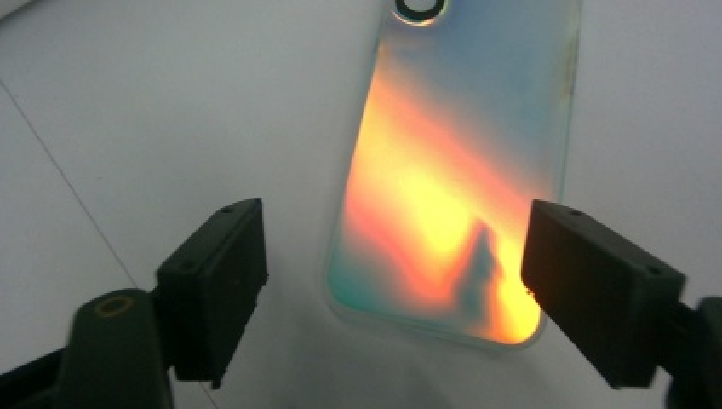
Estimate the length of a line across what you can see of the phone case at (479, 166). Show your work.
Physical size ≈ 7.7 cm
Opposite edges: (355, 147), (562, 179)
Apparent size = sqrt((562 - 355)^2 + (179 - 147)^2) = 209 px
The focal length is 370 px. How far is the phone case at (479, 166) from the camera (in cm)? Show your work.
Distance from the camera = focal length * physical size / apparent size = 370 * 7.7 / 209 = 13.6 cm
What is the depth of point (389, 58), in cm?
14.8
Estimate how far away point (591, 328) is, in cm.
7.4
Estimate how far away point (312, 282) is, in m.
0.130
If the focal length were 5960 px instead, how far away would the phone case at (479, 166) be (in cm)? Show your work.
Distance from the camera = focal length * physical size / apparent size = 5960 * 7.7 / 209 = 219.6 cm
